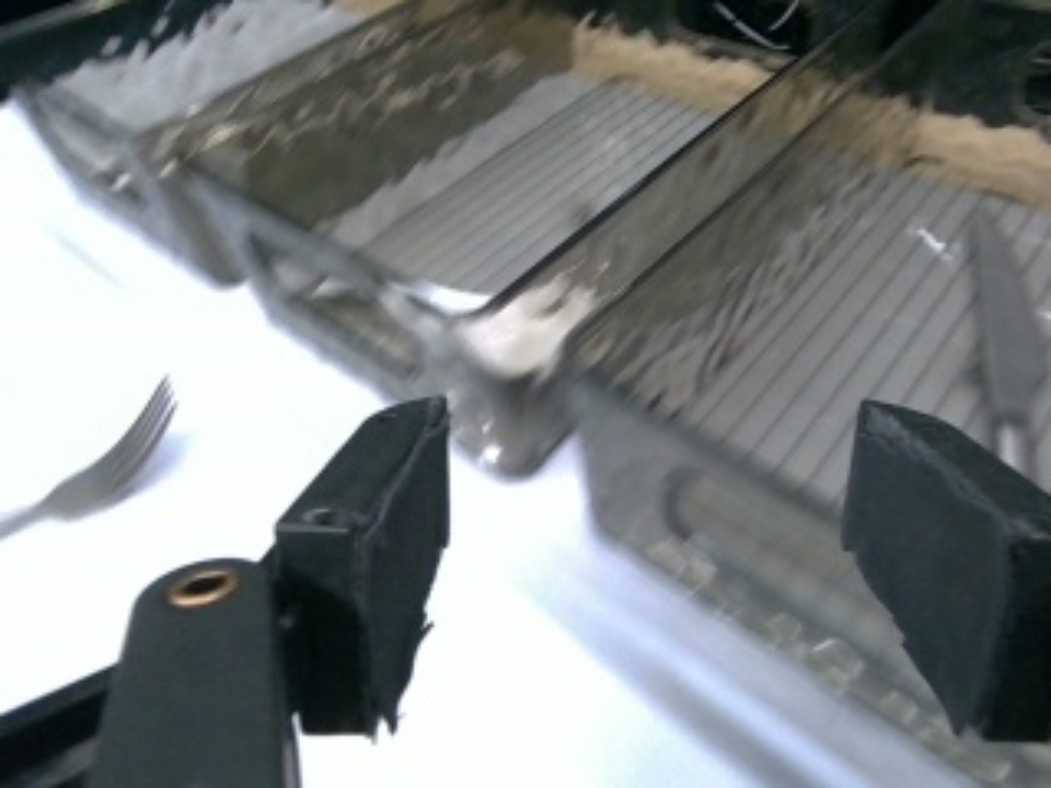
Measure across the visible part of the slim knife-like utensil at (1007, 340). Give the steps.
True size: about 2.5 cm
Edges: (976, 344), (1045, 336)
Size in pixels = sqrt((1045 - 976)^2 + (344 - 336)^2) = 69 px
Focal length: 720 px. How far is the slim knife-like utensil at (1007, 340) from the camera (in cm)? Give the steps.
Depth = focal length * true size / size in pixels = 720 * 2.5 / 69 = 26.1 cm
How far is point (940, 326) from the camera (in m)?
0.265
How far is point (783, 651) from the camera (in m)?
0.188
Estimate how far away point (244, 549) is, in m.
0.229
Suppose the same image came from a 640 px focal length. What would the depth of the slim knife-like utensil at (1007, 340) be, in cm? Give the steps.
Depth = focal length * true size / size in pixels = 640 * 2.5 / 69 = 23.2 cm
